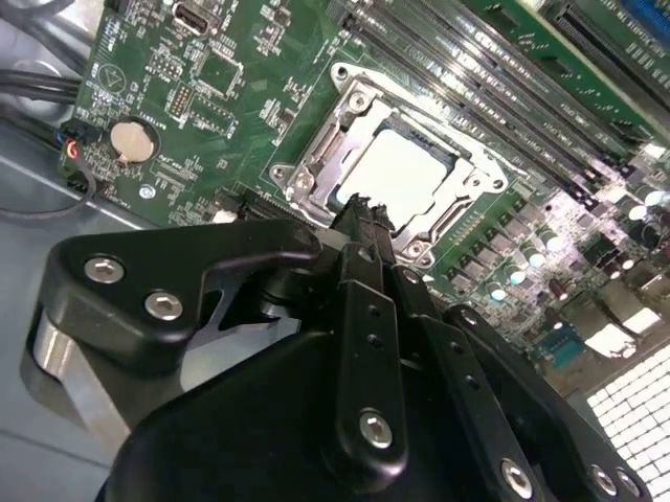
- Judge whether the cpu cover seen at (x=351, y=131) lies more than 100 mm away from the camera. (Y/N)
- Y
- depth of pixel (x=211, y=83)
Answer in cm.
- 18.4 cm
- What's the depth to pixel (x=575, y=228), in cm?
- 21.9 cm
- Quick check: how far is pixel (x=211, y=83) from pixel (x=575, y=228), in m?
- 0.196 m
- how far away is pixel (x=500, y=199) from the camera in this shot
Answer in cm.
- 21.1 cm
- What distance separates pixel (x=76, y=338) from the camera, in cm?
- 6.8 cm
